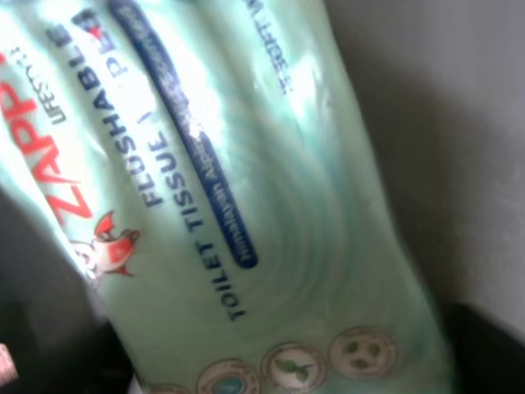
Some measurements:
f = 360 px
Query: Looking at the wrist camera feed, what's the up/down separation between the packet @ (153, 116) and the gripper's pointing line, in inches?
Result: up 2.3
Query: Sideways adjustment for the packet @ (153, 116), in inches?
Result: left 0.8
